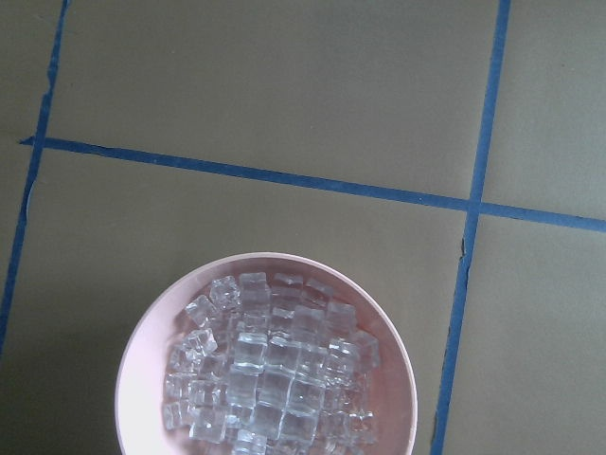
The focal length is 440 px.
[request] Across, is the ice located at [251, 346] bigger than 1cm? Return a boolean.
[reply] True
